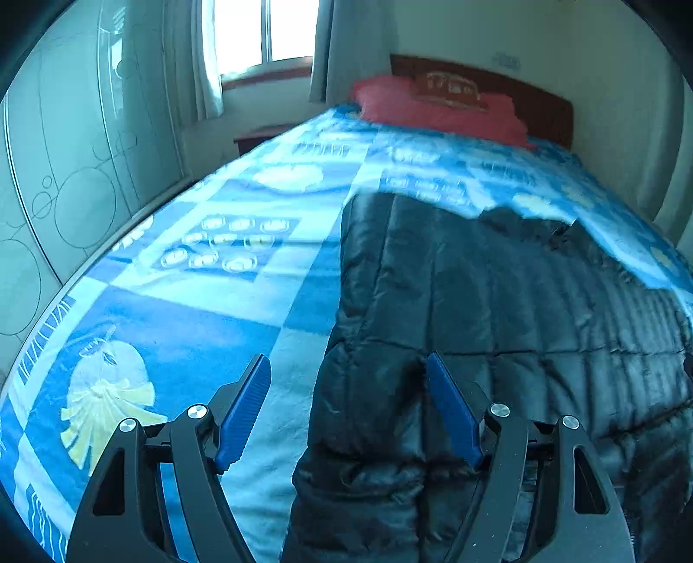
When you look at this photo, can you tell me which of the two, the red pillow at column 438, row 108 or the surface at column 227, row 100, is positioned farther away from the camera that took it?
=> the surface at column 227, row 100
Find a blue bedspread and give the pixel.
=> column 182, row 312
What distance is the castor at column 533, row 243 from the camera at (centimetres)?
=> This photo doesn't show any castor.
